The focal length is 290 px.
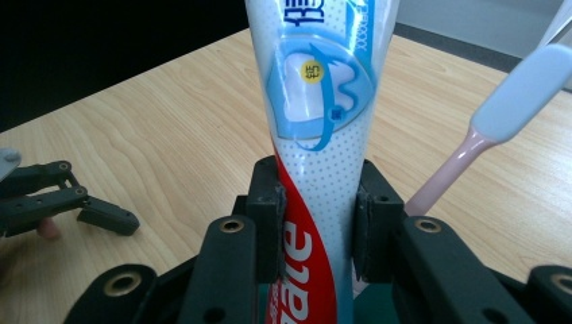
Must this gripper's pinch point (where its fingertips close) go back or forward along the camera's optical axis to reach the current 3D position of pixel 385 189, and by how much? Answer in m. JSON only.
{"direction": "back", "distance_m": 0.033}

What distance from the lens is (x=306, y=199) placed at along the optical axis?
7.9 centimetres

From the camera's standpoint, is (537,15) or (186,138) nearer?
(186,138)

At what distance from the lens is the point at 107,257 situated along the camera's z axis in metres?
0.222

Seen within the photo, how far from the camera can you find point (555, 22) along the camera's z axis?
117.4 centimetres

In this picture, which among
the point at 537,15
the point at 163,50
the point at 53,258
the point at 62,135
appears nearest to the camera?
the point at 53,258

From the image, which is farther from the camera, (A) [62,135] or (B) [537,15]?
(B) [537,15]

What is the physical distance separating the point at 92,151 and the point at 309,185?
0.309m

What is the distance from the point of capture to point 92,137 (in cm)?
32.3

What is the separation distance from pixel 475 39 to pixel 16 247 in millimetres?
1708

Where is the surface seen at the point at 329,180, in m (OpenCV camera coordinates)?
(0.012, 0.005, 0.078)

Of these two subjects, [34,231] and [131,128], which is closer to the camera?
[34,231]

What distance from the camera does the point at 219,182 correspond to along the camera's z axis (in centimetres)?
26.2

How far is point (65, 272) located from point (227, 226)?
0.220 m

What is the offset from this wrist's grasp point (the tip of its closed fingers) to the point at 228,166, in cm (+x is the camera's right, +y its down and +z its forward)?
(-6.2, -0.2, 16.2)

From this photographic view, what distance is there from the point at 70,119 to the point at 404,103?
1.269ft

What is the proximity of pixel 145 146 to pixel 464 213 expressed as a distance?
0.299 meters

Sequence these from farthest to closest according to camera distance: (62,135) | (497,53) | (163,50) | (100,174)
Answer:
(497,53) > (163,50) > (62,135) > (100,174)

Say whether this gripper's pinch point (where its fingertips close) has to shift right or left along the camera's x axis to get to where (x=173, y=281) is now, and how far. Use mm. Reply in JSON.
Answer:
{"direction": "left", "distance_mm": 33}

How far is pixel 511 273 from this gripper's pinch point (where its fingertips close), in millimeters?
173

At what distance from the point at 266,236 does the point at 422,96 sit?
30.4cm

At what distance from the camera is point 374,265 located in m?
0.077

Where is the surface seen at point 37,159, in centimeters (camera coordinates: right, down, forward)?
(-26.1, -0.2, 30.5)

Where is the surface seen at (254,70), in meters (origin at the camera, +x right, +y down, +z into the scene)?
(-0.041, -0.119, 0.385)

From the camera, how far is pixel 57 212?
8.11 inches

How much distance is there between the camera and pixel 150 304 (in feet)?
0.177

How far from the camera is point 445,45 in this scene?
146.3 cm
